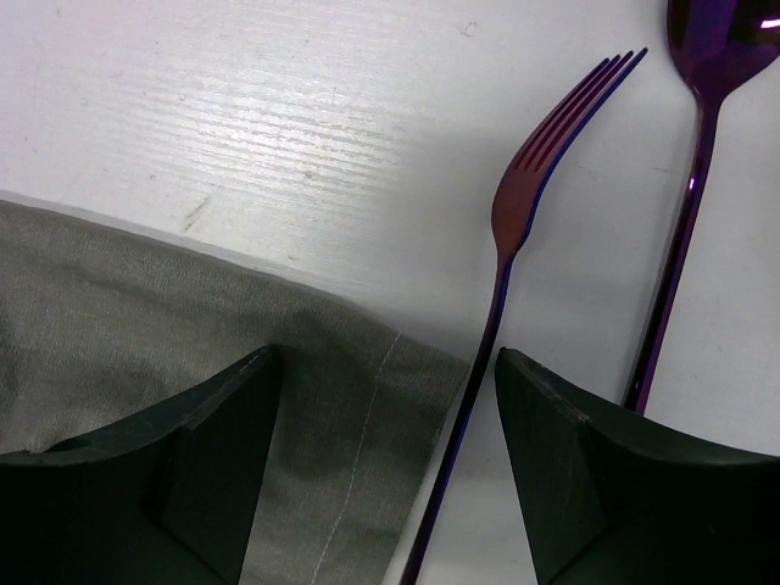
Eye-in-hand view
Which way, right or left, should the view swing so the shot moves off the purple spoon @ (694,183) and onto the purple fork @ (523,207)?
=> left
In this photo, which edge of the purple fork @ (523,207) faces toward the purple spoon @ (694,183): right or left?
=> right
